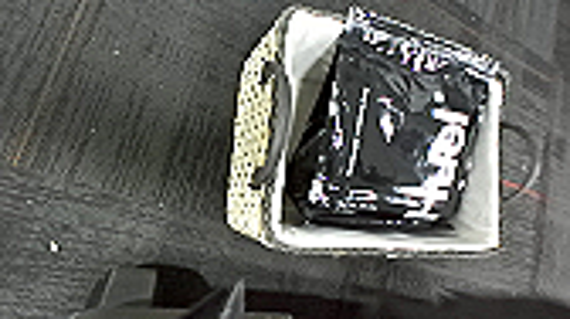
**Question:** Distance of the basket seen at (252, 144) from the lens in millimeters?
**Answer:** Around 402mm

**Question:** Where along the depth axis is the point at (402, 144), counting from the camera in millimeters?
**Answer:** Around 424mm

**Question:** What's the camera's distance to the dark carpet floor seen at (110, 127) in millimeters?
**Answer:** Around 428mm

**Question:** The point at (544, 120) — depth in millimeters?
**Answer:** Around 813mm

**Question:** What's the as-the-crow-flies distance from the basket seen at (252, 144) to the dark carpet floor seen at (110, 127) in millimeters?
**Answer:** Around 207mm

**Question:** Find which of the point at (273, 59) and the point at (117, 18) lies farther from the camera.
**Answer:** The point at (117, 18)

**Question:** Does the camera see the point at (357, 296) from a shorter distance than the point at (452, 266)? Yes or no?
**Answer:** Yes

